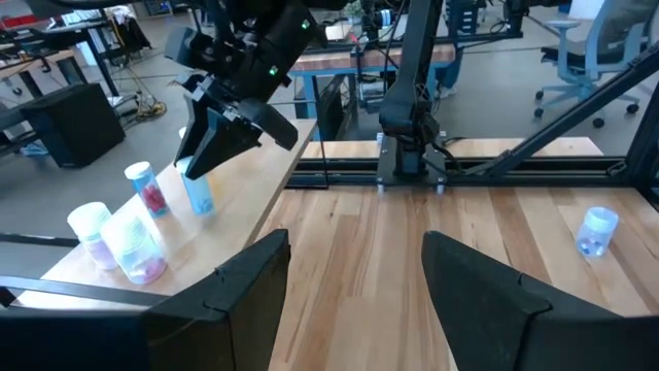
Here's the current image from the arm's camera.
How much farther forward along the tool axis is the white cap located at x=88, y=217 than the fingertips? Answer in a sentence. For the fingertips to be even with the white cap located at x=88, y=217, the arm must advance 0.18 meters.
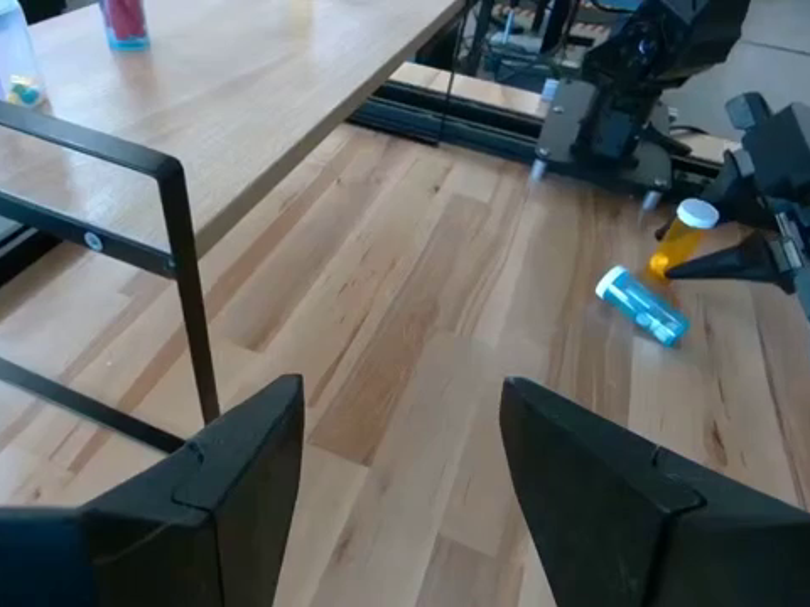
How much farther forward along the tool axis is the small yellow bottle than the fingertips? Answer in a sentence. For the fingertips to be even with the small yellow bottle, the arm must advance 0.29 meters.
